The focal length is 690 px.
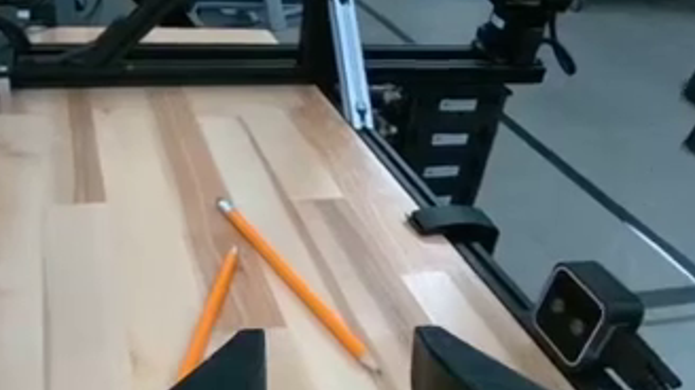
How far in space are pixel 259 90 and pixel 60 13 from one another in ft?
4.683

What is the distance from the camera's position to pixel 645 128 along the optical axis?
3.263 meters

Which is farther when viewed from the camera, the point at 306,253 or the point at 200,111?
the point at 200,111

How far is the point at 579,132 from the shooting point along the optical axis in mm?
3095

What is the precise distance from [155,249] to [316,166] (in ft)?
0.580

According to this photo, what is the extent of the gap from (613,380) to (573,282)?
5.8 cm

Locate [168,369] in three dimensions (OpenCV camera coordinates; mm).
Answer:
(-93, 91, 344)

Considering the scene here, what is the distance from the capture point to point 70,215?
17.88 inches

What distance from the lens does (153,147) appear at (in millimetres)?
557

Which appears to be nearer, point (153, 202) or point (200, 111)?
point (153, 202)

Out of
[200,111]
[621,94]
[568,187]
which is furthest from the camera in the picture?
[621,94]

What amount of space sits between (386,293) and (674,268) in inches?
80.58

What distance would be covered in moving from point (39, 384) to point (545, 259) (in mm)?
1976

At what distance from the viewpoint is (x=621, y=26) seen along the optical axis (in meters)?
4.947

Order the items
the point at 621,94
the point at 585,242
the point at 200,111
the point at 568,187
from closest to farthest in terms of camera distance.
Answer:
the point at 200,111
the point at 585,242
the point at 568,187
the point at 621,94

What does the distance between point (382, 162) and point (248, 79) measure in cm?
19.2

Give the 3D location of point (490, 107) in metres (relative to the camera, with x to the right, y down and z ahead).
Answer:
(0.163, -0.100, 0.822)

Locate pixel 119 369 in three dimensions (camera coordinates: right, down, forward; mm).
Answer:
(-117, 90, 338)

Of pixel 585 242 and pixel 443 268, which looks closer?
pixel 443 268

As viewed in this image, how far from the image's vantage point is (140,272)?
0.412 m

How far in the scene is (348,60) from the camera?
67.1cm

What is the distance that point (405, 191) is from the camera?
0.558 meters

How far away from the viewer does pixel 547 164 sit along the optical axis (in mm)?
2751
